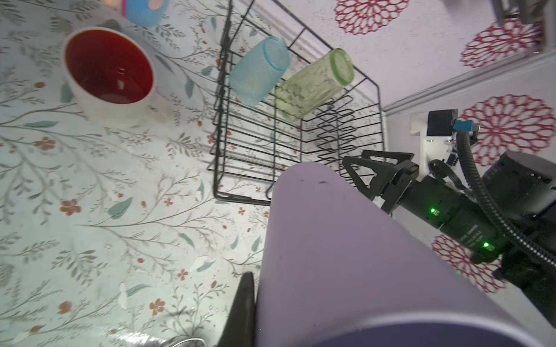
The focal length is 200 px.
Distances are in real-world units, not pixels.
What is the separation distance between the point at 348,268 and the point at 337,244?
0.01 meters

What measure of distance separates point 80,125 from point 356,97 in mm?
741

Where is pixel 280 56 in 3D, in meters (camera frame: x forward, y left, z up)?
(0.317, -0.002, 0.176)

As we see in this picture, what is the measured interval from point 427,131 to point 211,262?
365 millimetres

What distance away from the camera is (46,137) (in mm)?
212

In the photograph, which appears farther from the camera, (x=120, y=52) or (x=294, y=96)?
(x=294, y=96)

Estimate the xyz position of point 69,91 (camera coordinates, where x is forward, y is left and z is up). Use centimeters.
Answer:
(23.1, 27.0, 9.9)

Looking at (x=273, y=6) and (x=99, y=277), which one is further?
(x=273, y=6)

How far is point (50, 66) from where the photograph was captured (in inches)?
8.78

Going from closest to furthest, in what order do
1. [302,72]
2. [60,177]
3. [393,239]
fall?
1. [393,239]
2. [60,177]
3. [302,72]

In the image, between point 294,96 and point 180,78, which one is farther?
point 294,96

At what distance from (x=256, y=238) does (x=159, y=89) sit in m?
0.30

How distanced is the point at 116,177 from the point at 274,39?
30.2 cm

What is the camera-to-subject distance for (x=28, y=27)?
21.4 cm

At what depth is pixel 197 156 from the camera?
1.078 feet

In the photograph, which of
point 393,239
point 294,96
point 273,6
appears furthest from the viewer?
point 273,6

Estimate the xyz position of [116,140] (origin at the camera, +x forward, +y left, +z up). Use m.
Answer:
(0.258, 0.226, 0.043)

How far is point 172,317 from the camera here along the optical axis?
0.893 ft

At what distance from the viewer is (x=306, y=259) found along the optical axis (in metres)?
0.07

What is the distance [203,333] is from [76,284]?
18.1cm

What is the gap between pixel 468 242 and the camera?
0.28 m

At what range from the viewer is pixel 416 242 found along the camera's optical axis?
0.256 feet

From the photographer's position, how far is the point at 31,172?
0.659ft
